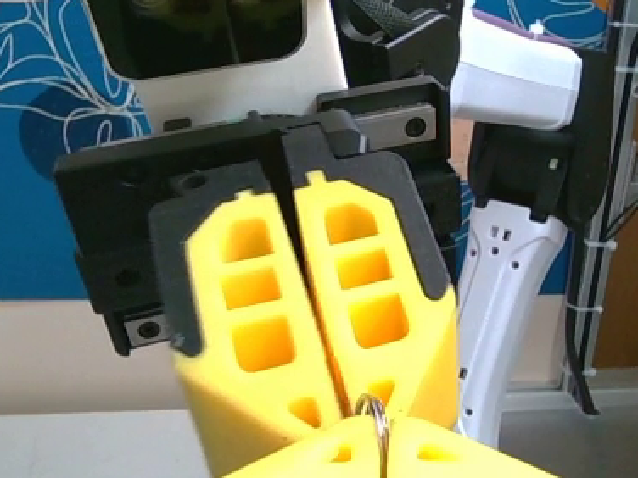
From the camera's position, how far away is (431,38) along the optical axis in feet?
0.895

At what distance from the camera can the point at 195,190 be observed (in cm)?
15.2

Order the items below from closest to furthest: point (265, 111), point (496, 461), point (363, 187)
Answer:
1. point (496, 461)
2. point (363, 187)
3. point (265, 111)

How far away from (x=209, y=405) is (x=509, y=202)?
1.284 ft

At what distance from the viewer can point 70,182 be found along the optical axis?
6.07 inches

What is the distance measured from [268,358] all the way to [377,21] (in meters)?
0.184

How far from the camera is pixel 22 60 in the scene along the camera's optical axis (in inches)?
26.79

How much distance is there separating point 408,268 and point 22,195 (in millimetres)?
684

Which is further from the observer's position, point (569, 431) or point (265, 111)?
point (569, 431)

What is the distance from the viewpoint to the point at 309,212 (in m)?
0.140

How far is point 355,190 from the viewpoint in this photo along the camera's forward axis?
0.470 feet

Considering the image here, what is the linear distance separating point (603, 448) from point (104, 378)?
57.2 cm

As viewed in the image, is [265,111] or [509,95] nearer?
[265,111]

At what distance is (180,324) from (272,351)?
0.017 m

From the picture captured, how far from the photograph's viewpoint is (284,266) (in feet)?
0.426

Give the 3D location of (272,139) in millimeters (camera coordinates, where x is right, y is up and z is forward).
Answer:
(-11, 24, 163)

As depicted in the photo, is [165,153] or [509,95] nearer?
[165,153]

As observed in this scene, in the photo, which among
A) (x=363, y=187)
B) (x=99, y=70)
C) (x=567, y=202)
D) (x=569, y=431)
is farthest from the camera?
(x=569, y=431)

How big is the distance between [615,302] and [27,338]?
0.817m

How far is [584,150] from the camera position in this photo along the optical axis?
445mm

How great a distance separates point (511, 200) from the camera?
470 millimetres

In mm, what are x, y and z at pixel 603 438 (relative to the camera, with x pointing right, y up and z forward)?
(322, -226, 739)

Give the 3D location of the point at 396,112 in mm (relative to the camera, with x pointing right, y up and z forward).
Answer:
(21, 34, 176)
